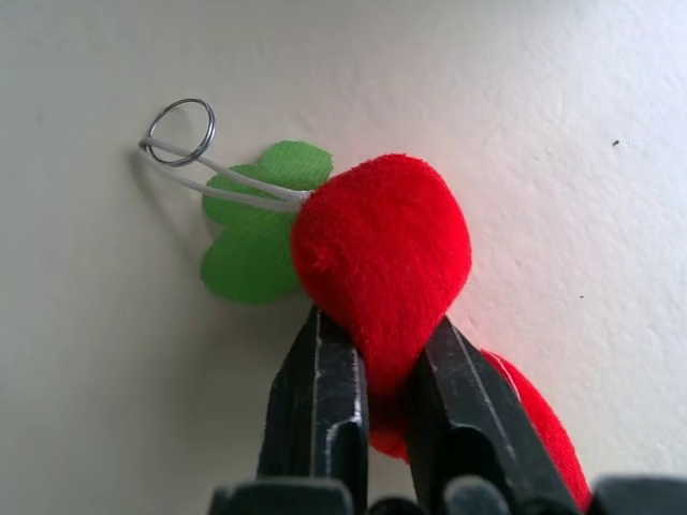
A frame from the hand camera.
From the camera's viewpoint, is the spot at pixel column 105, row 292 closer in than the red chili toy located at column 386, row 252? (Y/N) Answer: N
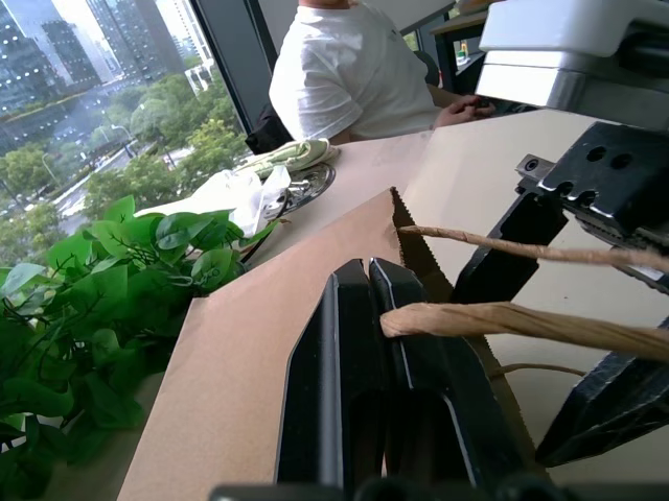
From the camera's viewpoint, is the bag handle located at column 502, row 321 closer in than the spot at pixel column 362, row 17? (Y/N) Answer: Y
